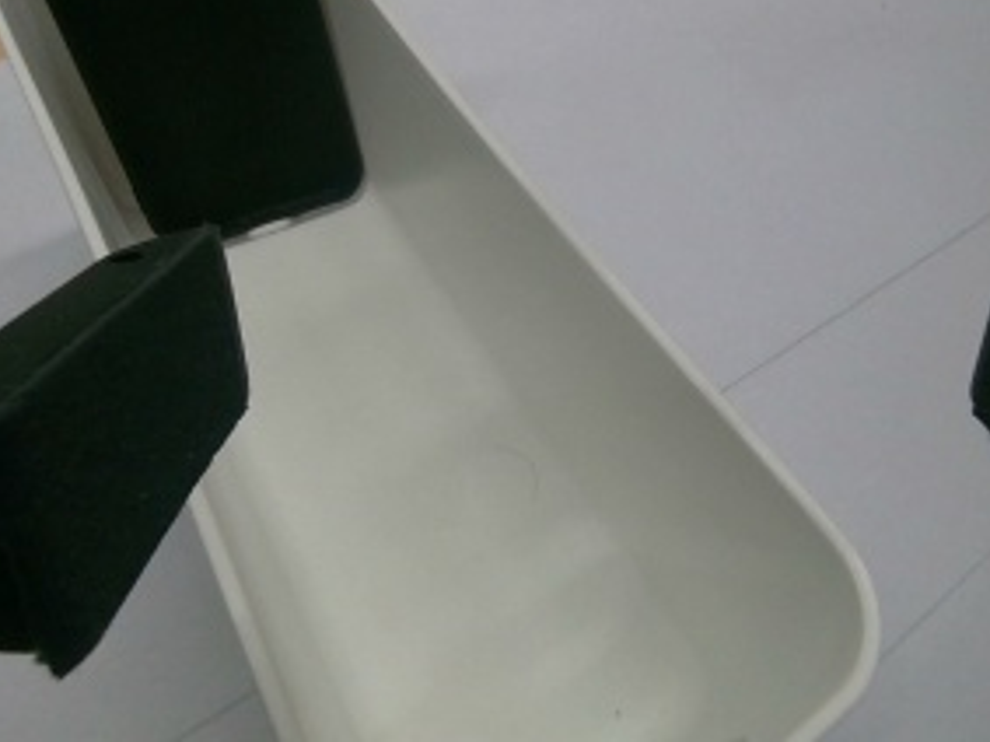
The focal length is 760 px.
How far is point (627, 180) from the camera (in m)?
0.325
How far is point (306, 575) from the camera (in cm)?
21.6
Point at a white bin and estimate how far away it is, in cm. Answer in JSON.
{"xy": [529, 561], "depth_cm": 22.4}
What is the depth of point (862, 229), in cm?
32.1
